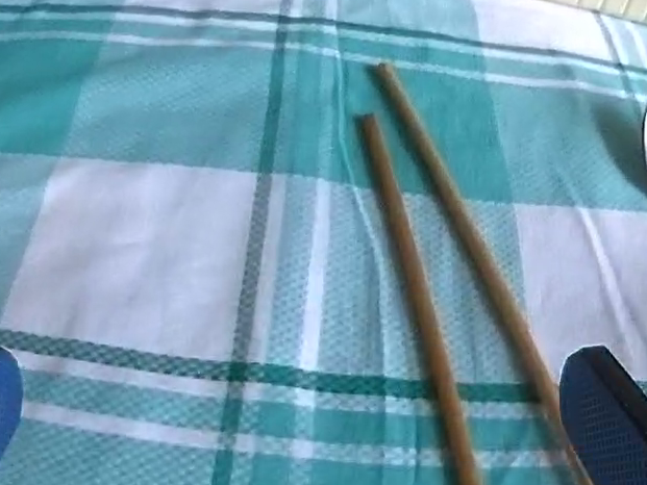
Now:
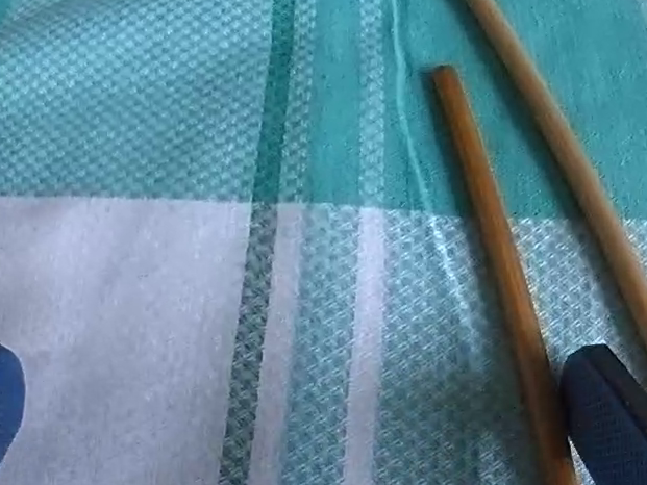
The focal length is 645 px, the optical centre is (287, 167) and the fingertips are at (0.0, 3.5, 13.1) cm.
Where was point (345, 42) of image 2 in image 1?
[311, 96]
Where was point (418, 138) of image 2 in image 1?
[350, 151]
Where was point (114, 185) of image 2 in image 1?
[176, 159]
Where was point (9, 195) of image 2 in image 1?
[109, 159]
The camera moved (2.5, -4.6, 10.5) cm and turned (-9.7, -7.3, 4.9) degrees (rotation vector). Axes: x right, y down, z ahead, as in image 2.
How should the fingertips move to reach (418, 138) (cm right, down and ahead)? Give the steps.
In image 1: (350, 151)
Lens distortion: small
Without the rotation = (350, 151) rotated by (9.7, 7.3, -4.9) degrees = (430, 29)
Disparity in y = 29 - 138 = -109 px
Pixels from centre = 29 - 167 = -138 px
Depth = (focal length * move down - pixels from centre * move ahead) / disparity = (645 * (-4.6) - (-138) * 10.5) / (-109) = (-2967 - (-1449)) / (-109) = -1518 / (-109) = 13.9 cm
Right of the camera = (x - centre x) * depth / focal length = (418 - 287) * 13.9 / 645 = 2.8 cm
Down from the camera = (y - centre y) * depth / focal length = (138 - 167) * 13.9 / 645 = -0.6 cm
Offset = (right, down, depth) - fingertips = (2.8, -0.6, 13.9) - (0.0, 3.5, 13.1) = (2.8, -4.1, 0.8) cm
Between the fingers? no
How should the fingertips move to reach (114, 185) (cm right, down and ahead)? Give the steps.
In image 1: (176, 159)
Lens distortion: small
Without the rotation = (176, 159) rotated by (9.7, 7.3, -4.9) degrees = (253, 55)
Disparity in x = 253 - 114 = 139 px
Pixels from centre = 253 - 287 = -34 px
Depth = (focal length * move right - pixels from centre * move ahead) / disparity = (645 * 2.5 - (-34) * 10.5) / 139 = (1612.5 - (-357)) / 139 = 1969.5 / 139 = 14.2 cm
Right of the camera = (x - centre x) * depth / focal length = (114 - 287) * 14.2 / 645 = -3.8 cm
Down from the camera = (y - centre y) * depth / focal length = (185 - 167) * 14.2 / 645 = 0.4 cm
Offset = (right, down, depth) - fingertips = (-3.8, 0.4, 14.2) - (0.0, 3.5, 13.1) = (-3.8, -3.1, 1.1) cm
Between the fingers? no
